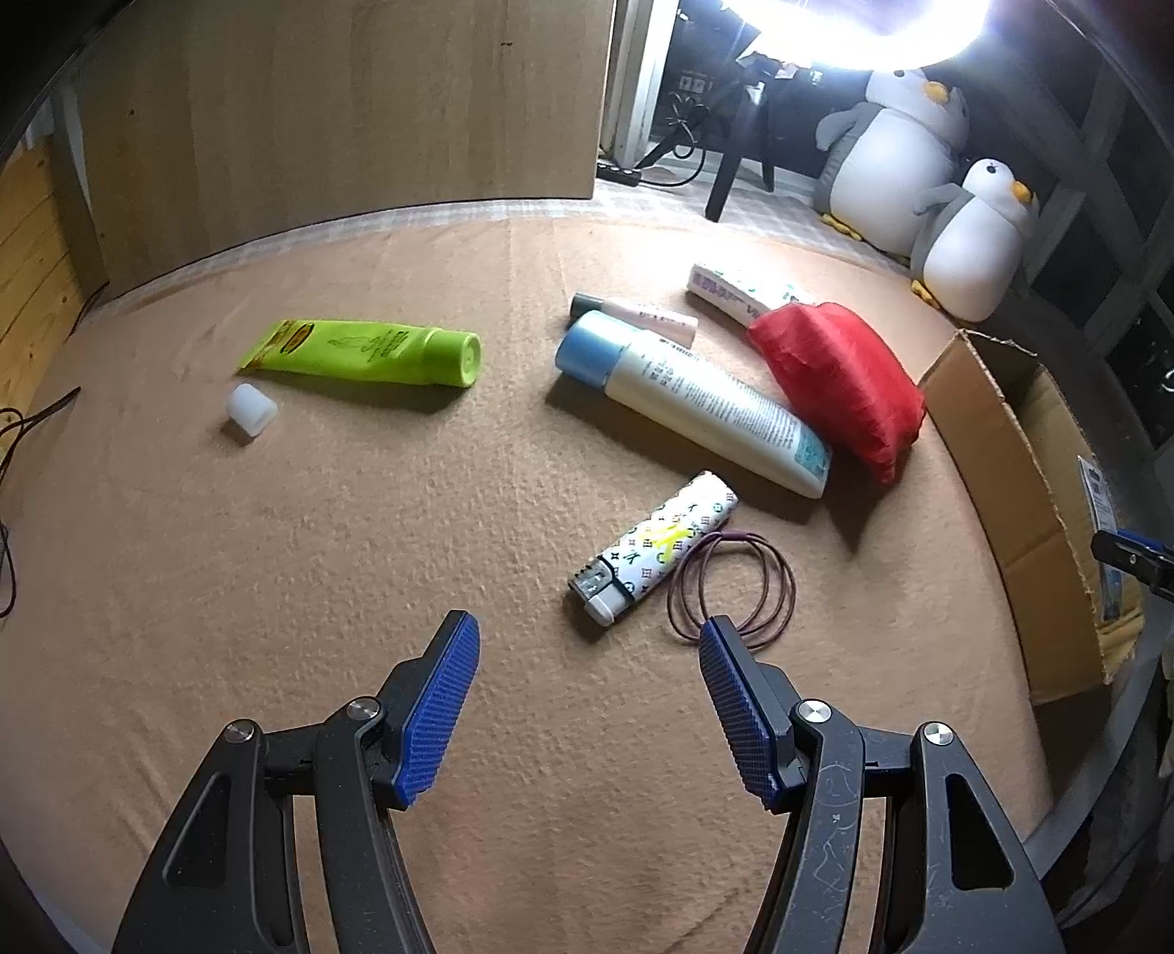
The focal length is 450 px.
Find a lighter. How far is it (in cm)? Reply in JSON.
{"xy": [646, 555], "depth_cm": 17.0}
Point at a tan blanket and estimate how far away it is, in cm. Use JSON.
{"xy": [381, 511], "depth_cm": 17.8}
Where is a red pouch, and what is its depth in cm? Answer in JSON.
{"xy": [841, 379], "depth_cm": 18.8}
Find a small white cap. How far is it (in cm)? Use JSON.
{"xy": [250, 409], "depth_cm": 18.2}
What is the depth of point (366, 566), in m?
0.166
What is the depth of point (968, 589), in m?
0.194
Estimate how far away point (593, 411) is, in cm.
21.6
